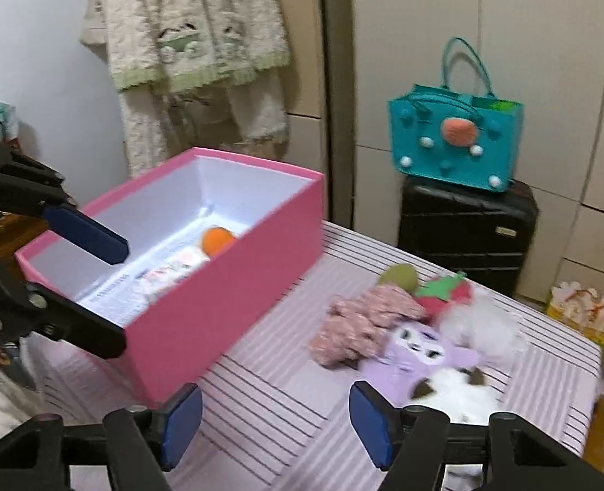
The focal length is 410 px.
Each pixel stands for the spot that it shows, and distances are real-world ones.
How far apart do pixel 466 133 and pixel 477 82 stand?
22.7cm

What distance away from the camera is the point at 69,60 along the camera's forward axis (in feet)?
4.057

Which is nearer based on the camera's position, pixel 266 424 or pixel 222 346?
pixel 266 424

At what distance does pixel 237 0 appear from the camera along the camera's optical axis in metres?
1.036

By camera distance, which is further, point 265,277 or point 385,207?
point 385,207

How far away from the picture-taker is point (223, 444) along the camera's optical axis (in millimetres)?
288

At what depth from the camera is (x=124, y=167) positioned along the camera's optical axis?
1609mm

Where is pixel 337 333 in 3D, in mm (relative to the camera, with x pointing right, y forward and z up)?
(30, 330, -72)

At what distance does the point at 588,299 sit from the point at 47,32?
1.993 metres

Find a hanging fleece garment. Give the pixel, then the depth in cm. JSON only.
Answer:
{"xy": [193, 16], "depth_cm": 92.8}

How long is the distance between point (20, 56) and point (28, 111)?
21.8 cm

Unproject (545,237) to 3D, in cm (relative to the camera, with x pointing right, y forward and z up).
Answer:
(70.8, 102.9, 4.4)

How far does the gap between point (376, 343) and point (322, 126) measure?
1138 millimetres

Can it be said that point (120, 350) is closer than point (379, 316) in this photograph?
Yes

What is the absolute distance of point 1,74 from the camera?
3.389 feet

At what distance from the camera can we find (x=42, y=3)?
1.042 m

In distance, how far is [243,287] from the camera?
0.362m

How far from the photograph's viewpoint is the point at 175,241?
1.726 ft
